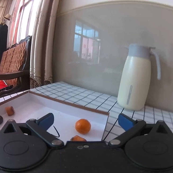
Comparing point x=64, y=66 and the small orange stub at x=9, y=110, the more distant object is point x=64, y=66.
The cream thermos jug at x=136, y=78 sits 34.7 centimeters from the camera.
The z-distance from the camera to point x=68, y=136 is 22.7 centimeters.
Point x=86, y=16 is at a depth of 53.2 centimeters.
